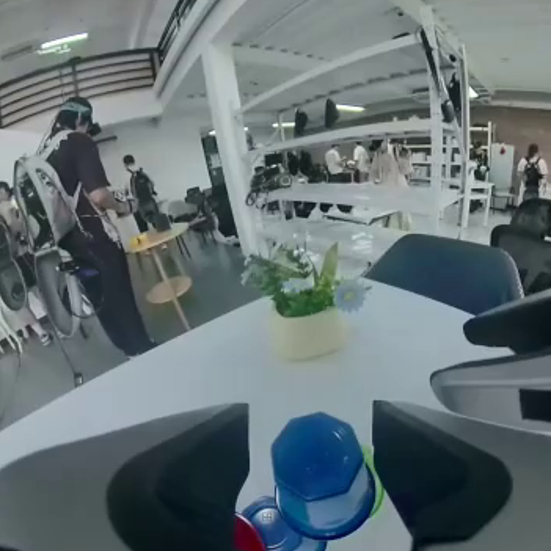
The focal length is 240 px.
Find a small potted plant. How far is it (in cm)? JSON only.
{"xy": [306, 292], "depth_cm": 33.2}
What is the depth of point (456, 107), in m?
1.210
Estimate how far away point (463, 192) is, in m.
1.446
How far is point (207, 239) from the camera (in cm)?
390.5
